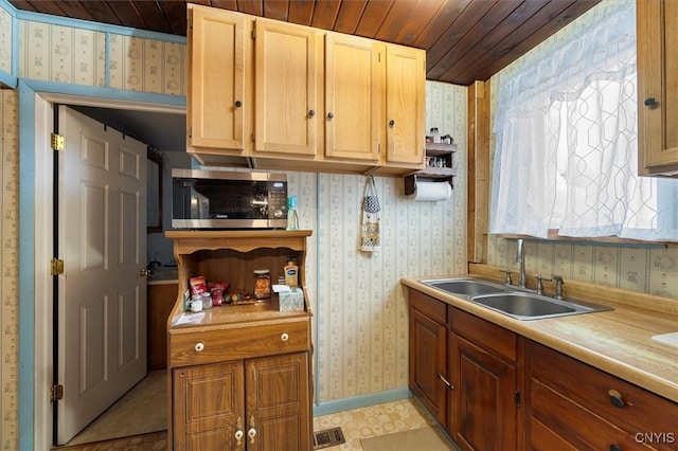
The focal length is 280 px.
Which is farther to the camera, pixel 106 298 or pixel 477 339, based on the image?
pixel 106 298

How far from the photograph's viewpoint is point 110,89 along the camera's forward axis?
1548 millimetres

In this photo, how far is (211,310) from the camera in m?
1.48

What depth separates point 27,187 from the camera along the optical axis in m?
1.45

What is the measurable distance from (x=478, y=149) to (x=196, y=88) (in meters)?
1.96

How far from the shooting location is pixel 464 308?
143 cm

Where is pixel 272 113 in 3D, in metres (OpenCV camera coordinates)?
(-0.35, -0.59, 1.45)

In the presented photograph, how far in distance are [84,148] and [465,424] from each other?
2.78 meters

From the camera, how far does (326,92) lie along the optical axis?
152 centimetres

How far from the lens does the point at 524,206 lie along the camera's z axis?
1.81 meters

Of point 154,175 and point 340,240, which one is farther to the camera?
point 154,175

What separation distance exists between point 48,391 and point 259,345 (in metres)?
1.29

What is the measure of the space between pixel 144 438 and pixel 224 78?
2145 mm

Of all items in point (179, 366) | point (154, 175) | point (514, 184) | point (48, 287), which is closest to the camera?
point (179, 366)

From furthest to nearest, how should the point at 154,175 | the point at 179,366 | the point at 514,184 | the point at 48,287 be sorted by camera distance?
the point at 154,175 > the point at 514,184 > the point at 48,287 > the point at 179,366

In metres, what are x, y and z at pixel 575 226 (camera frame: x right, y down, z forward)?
(1.31, 0.00, 1.53)

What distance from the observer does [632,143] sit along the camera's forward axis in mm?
1272

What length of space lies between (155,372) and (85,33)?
2510 millimetres

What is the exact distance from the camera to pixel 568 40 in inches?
62.1

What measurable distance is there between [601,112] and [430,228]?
3.75 feet

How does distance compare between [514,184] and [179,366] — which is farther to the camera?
[514,184]

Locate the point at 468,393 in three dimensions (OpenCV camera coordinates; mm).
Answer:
(686, 888, 1461)

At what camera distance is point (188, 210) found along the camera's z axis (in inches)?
54.6
